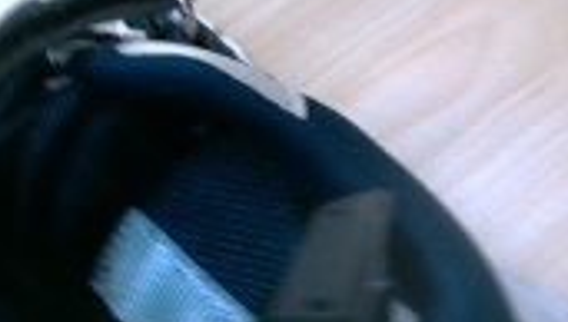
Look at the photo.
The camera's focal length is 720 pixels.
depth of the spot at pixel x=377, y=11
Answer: Roughly 0.202 meters from the viewpoint.
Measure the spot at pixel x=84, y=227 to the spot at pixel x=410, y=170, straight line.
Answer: My estimate is 0.082 meters.
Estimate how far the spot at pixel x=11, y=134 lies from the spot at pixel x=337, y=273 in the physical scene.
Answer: approx 0.117 meters
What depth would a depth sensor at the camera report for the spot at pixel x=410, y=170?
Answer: Close to 0.186 meters.
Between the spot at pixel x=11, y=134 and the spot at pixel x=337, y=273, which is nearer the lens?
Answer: I'd say the spot at pixel x=337, y=273.
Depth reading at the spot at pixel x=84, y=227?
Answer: I'd estimate 0.188 meters.
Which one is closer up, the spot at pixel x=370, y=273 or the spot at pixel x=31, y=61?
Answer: the spot at pixel x=370, y=273
